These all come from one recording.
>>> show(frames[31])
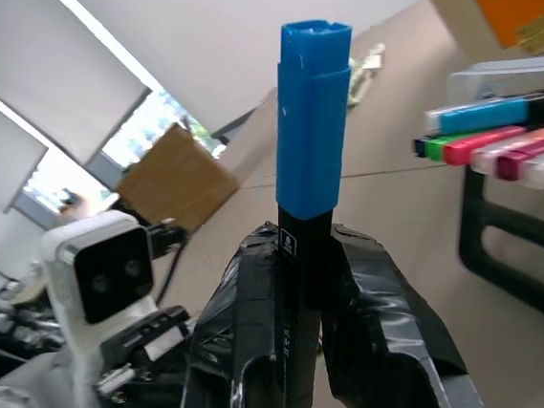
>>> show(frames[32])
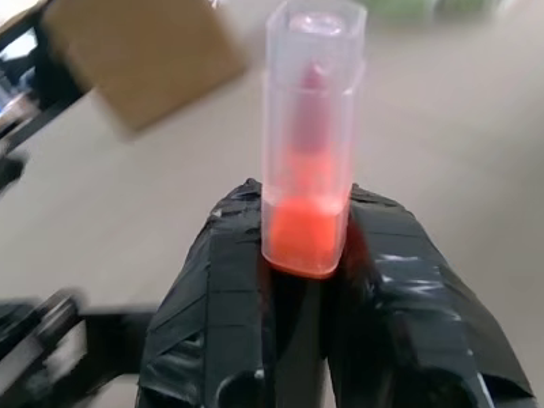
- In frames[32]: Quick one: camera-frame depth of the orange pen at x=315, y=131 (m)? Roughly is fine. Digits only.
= 0.06
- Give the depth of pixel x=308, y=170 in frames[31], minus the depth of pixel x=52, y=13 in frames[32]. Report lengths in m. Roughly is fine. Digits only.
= -0.38
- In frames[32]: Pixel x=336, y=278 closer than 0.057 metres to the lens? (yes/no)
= No.
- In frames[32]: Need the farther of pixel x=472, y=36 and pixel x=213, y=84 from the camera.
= pixel x=213, y=84
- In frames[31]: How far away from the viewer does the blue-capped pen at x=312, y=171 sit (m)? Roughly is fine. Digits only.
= 0.07
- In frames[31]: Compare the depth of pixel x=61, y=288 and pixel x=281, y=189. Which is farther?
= pixel x=61, y=288
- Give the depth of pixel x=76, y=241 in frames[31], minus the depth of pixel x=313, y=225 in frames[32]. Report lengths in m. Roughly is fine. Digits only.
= 0.10
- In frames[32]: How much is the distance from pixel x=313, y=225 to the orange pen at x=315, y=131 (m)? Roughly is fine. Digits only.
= 0.01
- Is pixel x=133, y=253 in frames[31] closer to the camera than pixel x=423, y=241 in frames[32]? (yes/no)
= No.
